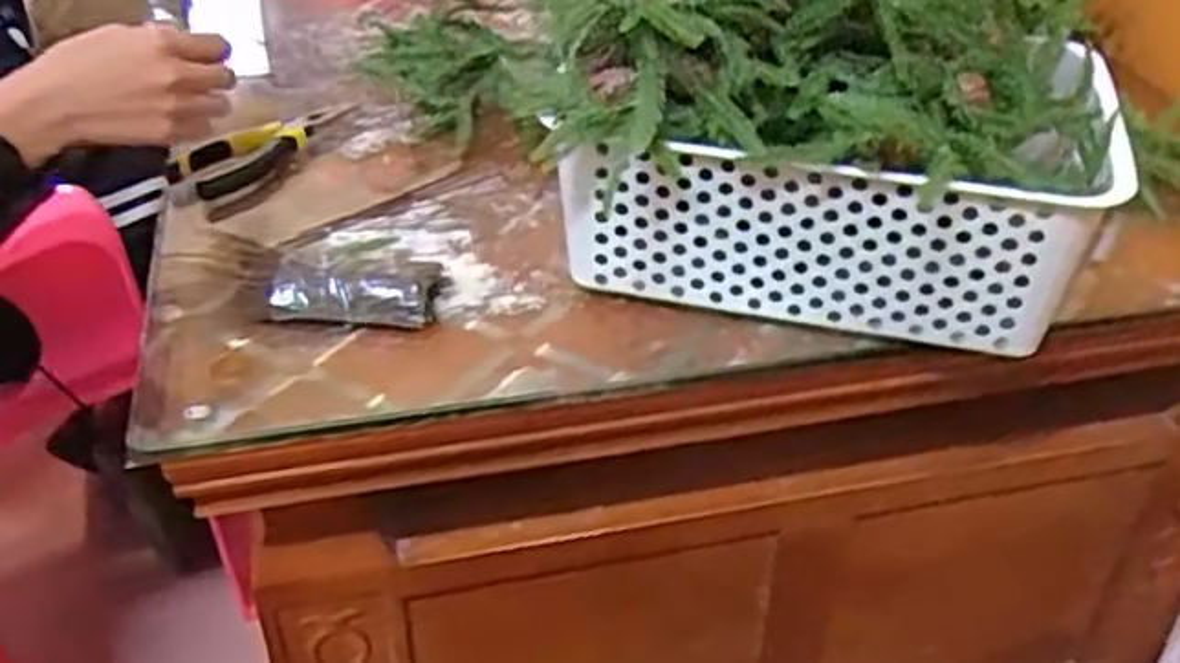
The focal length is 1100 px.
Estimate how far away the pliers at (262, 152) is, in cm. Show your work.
Opposite edges: (170, 183), (360, 104)
Physical span across the view ≈ 14.9 cm
Apparent span = √((360 - 170)² + (183 - 104)²) = 206 px
Distance from the camera = focal length × physical span / apparent span = 1100 × 14.9 / 206 = 79.6 cm
